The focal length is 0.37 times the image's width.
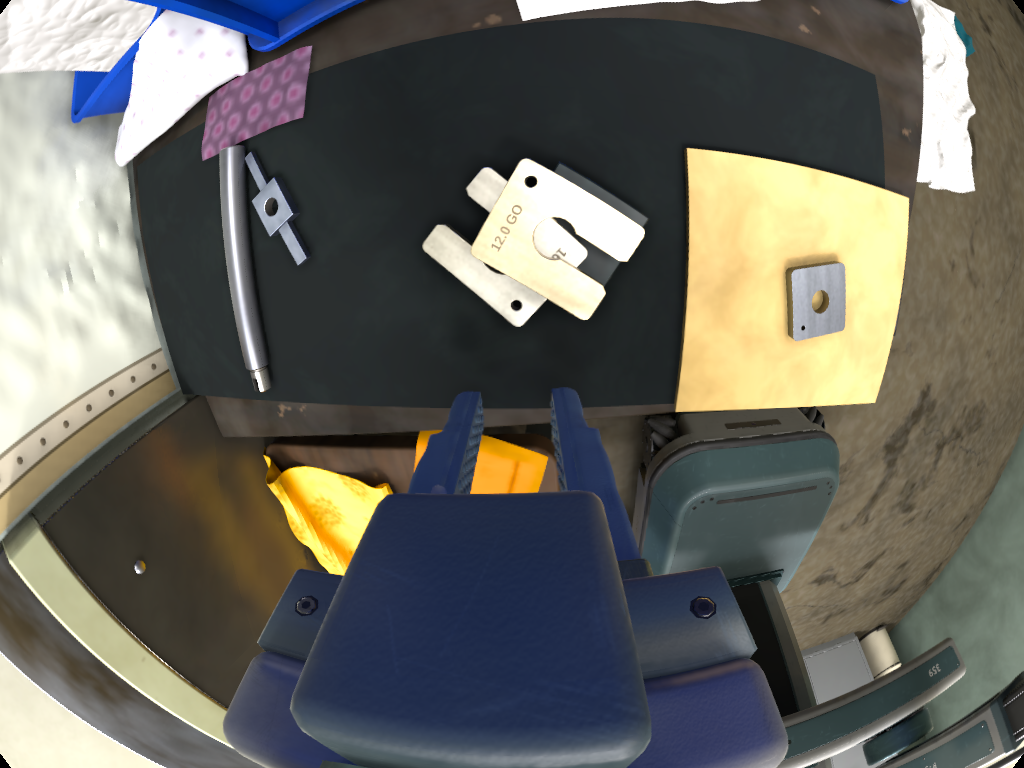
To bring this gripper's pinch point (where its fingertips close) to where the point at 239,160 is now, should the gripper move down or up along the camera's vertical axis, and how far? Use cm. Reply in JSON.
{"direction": "up", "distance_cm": 13.2}

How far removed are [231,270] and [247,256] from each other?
0.012 meters

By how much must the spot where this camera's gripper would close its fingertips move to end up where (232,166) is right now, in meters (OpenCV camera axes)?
(-0.154, -0.128, -0.025)

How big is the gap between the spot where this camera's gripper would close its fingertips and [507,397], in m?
0.031

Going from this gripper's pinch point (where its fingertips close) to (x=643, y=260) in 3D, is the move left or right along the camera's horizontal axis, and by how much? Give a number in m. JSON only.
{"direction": "right", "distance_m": 0.058}

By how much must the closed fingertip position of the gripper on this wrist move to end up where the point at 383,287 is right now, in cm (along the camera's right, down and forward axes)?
(-6.7, -5.9, 1.2)

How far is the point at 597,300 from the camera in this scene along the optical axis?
0.153 metres

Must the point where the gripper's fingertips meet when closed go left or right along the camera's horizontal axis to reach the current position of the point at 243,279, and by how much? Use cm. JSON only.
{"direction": "left", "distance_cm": 15.4}

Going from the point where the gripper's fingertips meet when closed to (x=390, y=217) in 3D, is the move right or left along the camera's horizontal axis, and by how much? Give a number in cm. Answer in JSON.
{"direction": "left", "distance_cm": 6.0}

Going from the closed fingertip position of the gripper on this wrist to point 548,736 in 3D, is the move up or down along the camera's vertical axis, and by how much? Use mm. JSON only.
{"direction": "down", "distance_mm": 16}

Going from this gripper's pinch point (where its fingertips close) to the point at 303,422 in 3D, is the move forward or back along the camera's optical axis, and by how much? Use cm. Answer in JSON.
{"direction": "forward", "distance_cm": 5.9}

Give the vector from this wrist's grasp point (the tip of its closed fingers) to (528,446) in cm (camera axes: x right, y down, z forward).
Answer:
(0.9, 3.2, 8.7)

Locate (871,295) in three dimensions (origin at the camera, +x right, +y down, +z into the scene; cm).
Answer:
(20.0, -4.9, 14.0)

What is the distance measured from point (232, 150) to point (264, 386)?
14.4cm

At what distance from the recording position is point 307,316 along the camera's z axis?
19.2 cm

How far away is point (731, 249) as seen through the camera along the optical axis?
0.147m

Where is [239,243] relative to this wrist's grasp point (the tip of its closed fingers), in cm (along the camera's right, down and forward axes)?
(-15.4, -8.8, -0.5)

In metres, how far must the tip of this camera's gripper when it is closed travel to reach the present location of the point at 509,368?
0.030

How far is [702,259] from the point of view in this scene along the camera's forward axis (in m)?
0.152
